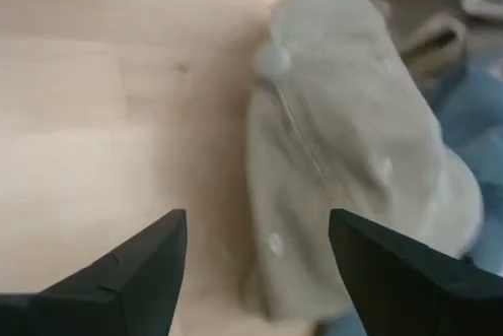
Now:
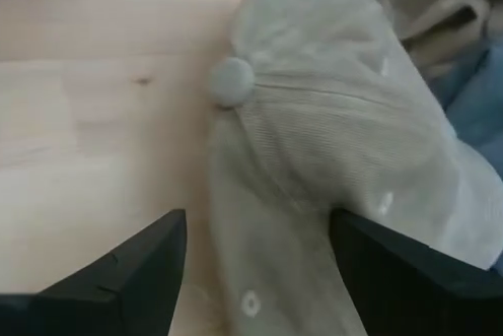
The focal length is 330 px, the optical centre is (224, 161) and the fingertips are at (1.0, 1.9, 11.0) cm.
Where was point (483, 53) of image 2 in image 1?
[462, 69]
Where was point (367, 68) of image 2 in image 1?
[374, 62]
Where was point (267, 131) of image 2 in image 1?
[297, 103]
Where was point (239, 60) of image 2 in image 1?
[278, 46]
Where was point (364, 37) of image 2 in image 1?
[371, 40]
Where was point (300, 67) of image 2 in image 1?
[324, 58]
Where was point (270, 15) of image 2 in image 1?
[301, 16]
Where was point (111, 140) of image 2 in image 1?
[151, 114]
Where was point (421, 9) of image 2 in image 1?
[411, 28]
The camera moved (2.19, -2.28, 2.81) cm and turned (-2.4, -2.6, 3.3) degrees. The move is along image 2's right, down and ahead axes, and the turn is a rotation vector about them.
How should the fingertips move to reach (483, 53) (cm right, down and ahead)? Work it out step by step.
Match in image 1: (462, 69)
Lens distortion: small
Corrected for the turn = (462, 69) rotated by (2.4, 2.6, -3.3) degrees = (483, 36)
Disparity in y = 36 - 53 = -17 px
Pixels from centre = 36 - 161 = -125 px
Depth = (focal length × move down - pixels from centre × move ahead) / disparity = (330 × (-2.28) - (-125) × 2.81) / (-17) = (-752.4 - (-351.25)) / (-17) = -401.15 / (-17) = 23.6 cm
Right of the camera ≈ 18.8 cm
Down from the camera ≈ -7.9 cm
Offset = (right, down, depth) - fingertips = (18.8, -7.9, 23.6) - (1.0, 1.9, 11.0) = (17.8, -9.8, 12.6) cm
Between the fingers? no
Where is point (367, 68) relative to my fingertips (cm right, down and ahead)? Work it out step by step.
Match in image 1: (374, 62)
Lens distortion: small
Corrected for the turn = (374, 62) rotated by (2.4, 2.6, -3.3) degrees = (388, 35)
Disparity in y = 35 - 68 = -33 px
Pixels from centre = 35 - 161 = -126 px
Depth = (focal length × move down - pixels from centre × move ahead) / disparity = (330 × (-2.28) - (-126) × 2.81) / (-33) = (-752.4 - (-354.06)) / (-33) = -398.34 / (-33) = 12.1 cm
Right of the camera = (x - centre x) × depth / focal length = (367 - 224) × 12.1 / 330 = 5.2 cm
Down from the camera = (y - centre y) × depth / focal length = (68 - 161) × 12.1 / 330 = -3.4 cm
Offset = (right, down, depth) - fingertips = (5.2, -3.4, 12.1) - (1.0, 1.9, 11.0) = (4.2, -5.3, 1.1) cm
Between the fingers? no
